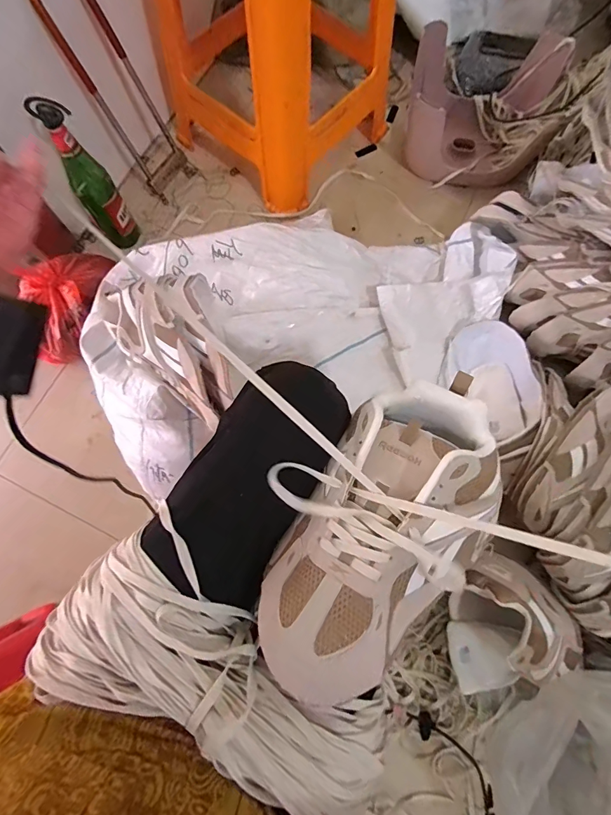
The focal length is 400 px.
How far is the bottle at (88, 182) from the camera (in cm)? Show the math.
Endpoints: (37, 96), (129, 249)
Actual size ≈ 31.9 cm
Apparent size = √((129 - 37)² + (249 - 96)²) = 179 px
Depth = focal length · actual size / apparent size = 400 · 31.9 / 179 = 71.3 cm
